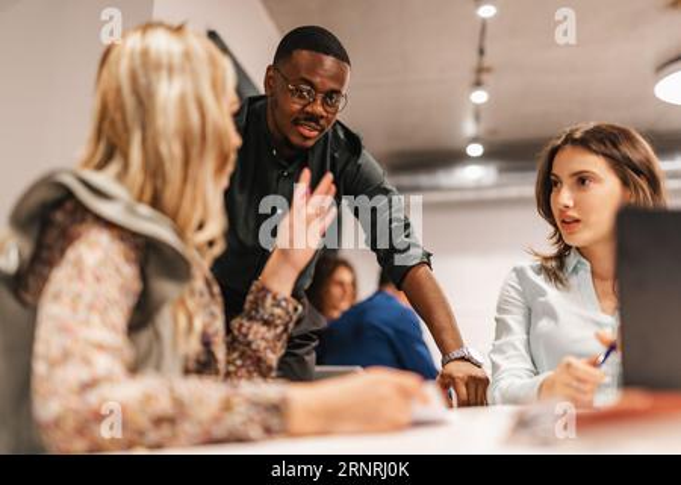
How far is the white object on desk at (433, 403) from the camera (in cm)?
82.8
